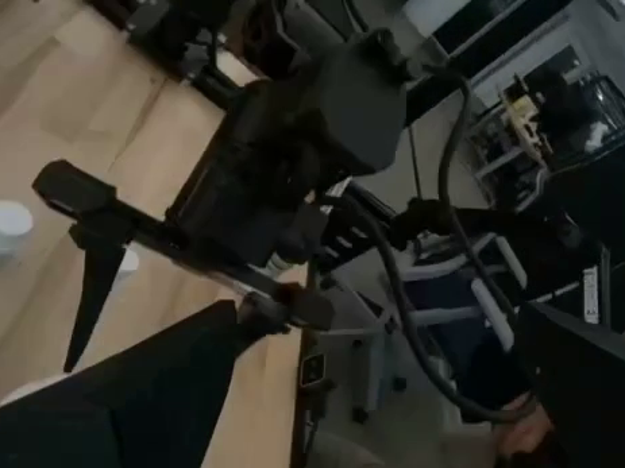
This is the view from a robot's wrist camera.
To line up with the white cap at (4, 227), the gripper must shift left.
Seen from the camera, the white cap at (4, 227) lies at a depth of three hundred fifty-four millimetres.
